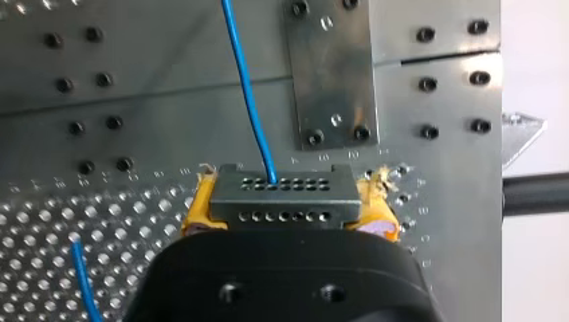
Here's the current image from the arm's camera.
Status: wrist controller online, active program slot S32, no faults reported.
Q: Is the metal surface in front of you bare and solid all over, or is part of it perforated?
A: Part of it is perforated, with many small holes at the lower left.
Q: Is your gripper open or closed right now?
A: My gripper looks open, with its two yellow fingertips set well apart.
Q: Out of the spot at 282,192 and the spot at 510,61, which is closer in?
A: The spot at 282,192
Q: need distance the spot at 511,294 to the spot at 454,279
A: About 2.4 inches
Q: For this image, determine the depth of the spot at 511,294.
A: About 12.8 inches
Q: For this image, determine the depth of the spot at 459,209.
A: About 11.5 inches
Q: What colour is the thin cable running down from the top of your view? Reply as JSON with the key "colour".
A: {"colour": "blue"}
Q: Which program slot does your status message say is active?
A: Slot S32
